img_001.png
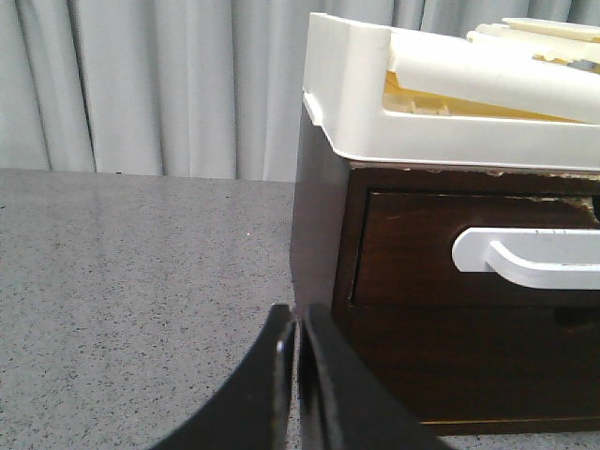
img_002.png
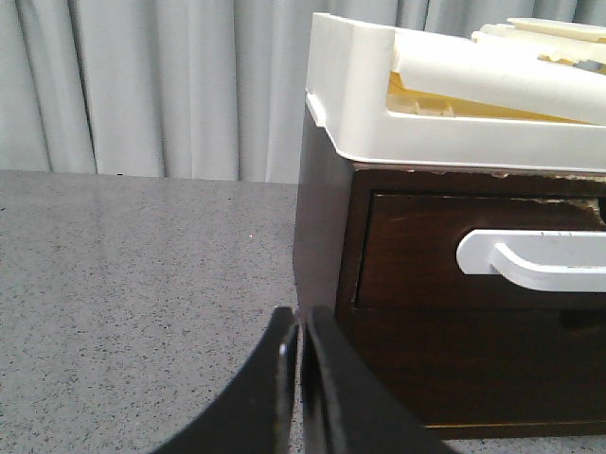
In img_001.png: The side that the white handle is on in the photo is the right.
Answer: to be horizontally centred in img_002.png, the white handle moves left.
